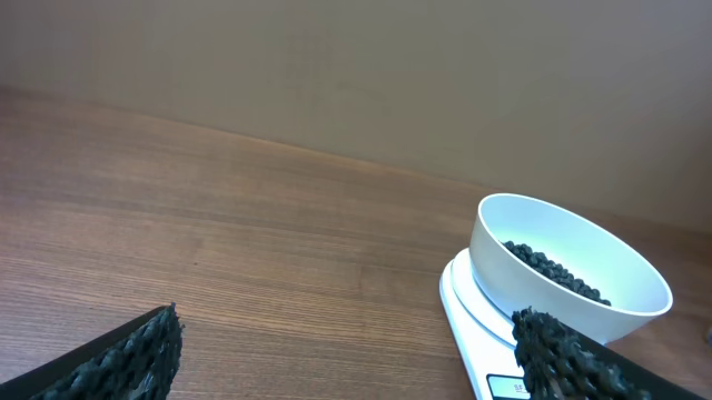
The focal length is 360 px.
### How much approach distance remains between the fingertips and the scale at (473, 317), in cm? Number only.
17.3

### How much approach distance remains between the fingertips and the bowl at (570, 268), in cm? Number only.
24.7

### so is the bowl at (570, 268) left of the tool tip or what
No.

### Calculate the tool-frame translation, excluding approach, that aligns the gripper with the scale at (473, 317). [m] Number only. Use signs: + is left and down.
[-0.104, 0.163]

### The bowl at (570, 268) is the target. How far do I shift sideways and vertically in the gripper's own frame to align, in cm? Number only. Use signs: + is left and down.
[-23.1, 16.5]

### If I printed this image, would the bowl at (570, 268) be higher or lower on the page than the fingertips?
Higher.

